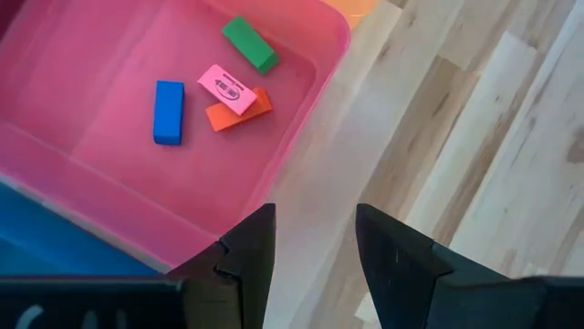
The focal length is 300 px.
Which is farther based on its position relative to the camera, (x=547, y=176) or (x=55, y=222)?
(x=547, y=176)

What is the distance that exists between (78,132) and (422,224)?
29.3cm

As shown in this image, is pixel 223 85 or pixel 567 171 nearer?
pixel 223 85

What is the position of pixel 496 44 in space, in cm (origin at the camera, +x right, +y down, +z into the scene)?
(17.8, -10.8, 25.7)

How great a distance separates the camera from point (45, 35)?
236mm

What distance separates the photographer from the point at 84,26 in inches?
9.39

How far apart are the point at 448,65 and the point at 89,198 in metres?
0.319

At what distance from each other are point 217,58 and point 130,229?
0.511ft

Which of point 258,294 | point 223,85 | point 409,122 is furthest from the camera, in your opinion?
point 409,122

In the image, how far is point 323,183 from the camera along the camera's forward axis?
9.67 inches

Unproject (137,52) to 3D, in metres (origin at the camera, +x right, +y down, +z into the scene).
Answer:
(-0.128, -0.094, 0.240)

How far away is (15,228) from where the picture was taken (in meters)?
0.231

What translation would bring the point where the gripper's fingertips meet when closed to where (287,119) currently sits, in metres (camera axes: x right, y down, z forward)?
(-0.015, -0.059, 0.136)

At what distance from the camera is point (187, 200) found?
0.239 m

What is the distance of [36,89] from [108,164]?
0.083 metres

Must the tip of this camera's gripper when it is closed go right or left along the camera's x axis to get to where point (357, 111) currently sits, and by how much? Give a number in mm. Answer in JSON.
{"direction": "right", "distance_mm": 43}

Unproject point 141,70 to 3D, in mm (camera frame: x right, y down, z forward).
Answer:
(-124, -79, 240)

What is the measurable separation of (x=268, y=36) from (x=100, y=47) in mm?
137

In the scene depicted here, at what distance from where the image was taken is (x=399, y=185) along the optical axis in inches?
9.79

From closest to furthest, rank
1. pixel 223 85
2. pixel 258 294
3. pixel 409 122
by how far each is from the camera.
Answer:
pixel 258 294
pixel 223 85
pixel 409 122

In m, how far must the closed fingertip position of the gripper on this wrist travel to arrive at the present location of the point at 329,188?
0.138

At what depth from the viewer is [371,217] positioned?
9.3cm

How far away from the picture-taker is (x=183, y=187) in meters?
0.239

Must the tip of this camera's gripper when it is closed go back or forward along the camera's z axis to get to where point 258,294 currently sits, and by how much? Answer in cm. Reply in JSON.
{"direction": "back", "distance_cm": 3.4}

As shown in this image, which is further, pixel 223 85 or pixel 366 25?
pixel 366 25

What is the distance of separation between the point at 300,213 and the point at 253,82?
0.115 m

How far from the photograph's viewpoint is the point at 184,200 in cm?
23.9
